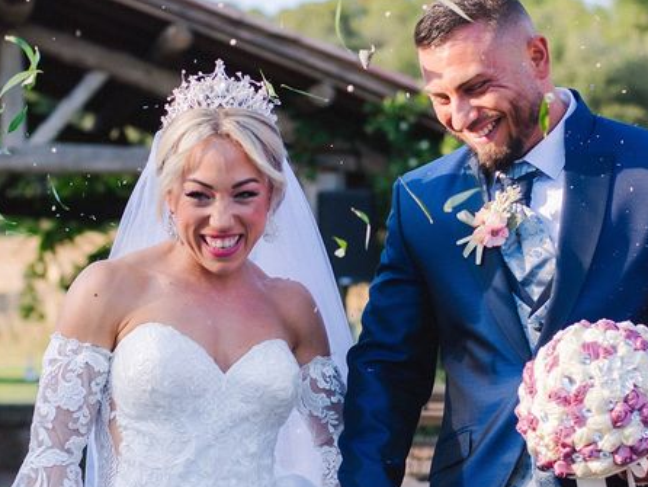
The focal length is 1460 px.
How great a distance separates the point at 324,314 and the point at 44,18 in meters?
7.92

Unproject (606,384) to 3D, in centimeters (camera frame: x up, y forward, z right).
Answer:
(-31, 319, 62)

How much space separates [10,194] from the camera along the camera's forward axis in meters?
16.2

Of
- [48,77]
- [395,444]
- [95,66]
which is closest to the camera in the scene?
[395,444]

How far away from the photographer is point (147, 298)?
153 inches

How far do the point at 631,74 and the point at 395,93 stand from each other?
2967 cm

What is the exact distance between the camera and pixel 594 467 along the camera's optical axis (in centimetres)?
317

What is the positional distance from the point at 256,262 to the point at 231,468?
2.52ft

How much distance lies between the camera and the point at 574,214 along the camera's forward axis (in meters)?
3.57

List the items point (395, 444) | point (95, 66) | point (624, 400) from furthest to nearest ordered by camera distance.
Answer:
point (95, 66)
point (395, 444)
point (624, 400)

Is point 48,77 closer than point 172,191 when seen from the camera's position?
No

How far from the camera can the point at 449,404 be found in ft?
12.3

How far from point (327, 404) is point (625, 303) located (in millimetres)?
969

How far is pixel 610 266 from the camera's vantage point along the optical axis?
354cm

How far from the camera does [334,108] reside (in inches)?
446

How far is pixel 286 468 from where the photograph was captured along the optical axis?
13.8ft

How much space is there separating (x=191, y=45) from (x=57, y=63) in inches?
84.7

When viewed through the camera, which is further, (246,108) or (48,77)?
(48,77)

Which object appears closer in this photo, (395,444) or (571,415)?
(571,415)

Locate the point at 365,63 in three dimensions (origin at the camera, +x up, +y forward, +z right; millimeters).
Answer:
(481, 3899, 111)

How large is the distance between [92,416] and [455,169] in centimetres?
117

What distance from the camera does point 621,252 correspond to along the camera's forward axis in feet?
11.7

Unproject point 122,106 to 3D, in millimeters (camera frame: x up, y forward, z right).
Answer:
(1278, 13688, -1884)
